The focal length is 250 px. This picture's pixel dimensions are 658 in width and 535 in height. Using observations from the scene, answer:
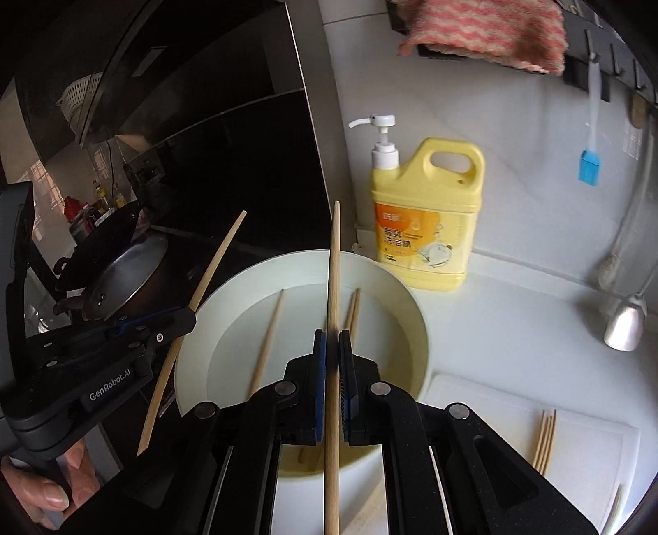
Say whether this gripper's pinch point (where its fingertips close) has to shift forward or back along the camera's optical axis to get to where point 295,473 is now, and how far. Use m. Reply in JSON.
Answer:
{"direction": "forward", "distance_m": 0.067}

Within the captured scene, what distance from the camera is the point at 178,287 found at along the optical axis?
0.333 m

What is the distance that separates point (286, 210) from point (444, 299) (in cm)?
28.4

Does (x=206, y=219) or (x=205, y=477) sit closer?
(x=205, y=477)

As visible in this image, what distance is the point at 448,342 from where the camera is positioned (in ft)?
0.980

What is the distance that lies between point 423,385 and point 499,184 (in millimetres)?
281

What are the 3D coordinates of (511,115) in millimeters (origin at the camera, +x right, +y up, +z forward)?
(224, 205, 202)

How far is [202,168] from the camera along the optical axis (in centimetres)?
42.8

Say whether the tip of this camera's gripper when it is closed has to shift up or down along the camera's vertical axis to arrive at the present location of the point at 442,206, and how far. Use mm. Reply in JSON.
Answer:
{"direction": "up", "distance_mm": 121}

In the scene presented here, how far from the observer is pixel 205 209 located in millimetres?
518

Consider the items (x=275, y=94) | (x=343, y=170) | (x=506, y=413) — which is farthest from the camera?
(x=343, y=170)

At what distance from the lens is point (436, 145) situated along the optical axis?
23.1cm

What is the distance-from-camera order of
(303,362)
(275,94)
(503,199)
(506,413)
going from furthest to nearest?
1. (503,199)
2. (275,94)
3. (506,413)
4. (303,362)

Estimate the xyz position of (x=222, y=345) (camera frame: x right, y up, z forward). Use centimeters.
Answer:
(-15.2, -9.0, 32.5)

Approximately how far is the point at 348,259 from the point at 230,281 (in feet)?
0.546

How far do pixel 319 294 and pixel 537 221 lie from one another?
0.347 metres

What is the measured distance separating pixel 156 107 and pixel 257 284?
484 millimetres

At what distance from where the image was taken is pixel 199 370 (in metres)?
0.281

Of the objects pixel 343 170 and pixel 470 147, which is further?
pixel 343 170

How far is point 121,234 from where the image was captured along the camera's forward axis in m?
0.486

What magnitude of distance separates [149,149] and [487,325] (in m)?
0.828

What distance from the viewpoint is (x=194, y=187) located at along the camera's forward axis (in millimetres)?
487

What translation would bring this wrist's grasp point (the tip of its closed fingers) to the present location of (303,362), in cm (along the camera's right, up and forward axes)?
(-1.2, 0.4, -3.3)

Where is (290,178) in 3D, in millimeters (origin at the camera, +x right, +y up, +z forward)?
(-59, 151, 348)

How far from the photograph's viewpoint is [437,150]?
0.234 meters

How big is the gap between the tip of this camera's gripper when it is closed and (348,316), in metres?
0.199

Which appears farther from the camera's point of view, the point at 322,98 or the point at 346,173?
the point at 346,173
